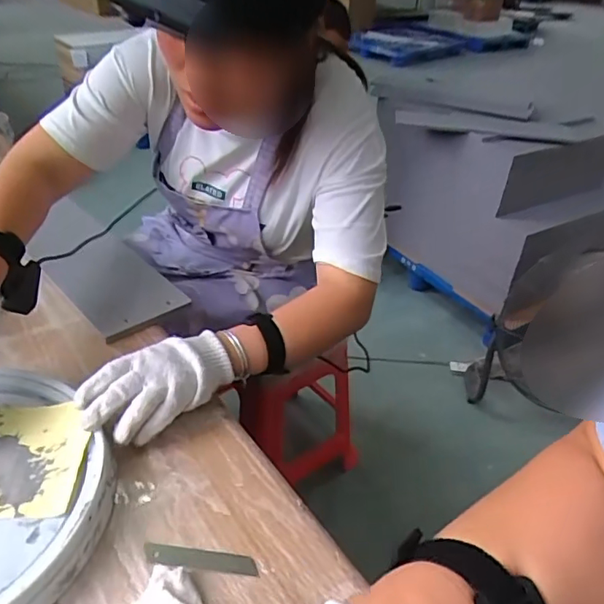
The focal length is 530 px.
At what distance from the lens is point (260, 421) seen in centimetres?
149.8

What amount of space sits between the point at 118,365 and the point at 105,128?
0.364 metres

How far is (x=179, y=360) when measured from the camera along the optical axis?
0.557m

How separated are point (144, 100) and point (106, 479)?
1.588 ft

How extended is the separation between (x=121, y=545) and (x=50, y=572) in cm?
6.1

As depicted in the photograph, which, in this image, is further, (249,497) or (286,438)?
(286,438)

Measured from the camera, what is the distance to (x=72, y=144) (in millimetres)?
714

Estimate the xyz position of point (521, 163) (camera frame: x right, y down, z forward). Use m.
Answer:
(0.730, -0.463, 1.774)

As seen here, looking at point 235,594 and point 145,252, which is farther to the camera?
point 145,252

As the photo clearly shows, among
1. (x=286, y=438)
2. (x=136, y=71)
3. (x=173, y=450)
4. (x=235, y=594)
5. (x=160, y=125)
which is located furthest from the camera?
(x=286, y=438)

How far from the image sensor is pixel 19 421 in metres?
0.548

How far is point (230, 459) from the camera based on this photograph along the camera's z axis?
1.780 feet

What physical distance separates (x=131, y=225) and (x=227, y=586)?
79.2cm

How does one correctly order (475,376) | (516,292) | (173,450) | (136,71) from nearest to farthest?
(173,450) < (136,71) < (516,292) < (475,376)

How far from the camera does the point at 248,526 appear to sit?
487mm

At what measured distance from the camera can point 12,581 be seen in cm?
41.9

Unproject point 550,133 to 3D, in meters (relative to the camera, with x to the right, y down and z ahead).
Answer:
(1.025, -0.697, 2.198)

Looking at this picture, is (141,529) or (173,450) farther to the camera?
(173,450)

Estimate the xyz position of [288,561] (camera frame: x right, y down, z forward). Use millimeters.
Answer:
(-12, 222, 457)

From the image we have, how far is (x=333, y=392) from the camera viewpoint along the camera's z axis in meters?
1.490

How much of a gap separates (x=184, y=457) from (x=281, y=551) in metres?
0.143

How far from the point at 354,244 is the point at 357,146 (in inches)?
4.78

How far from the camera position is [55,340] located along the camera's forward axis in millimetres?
687
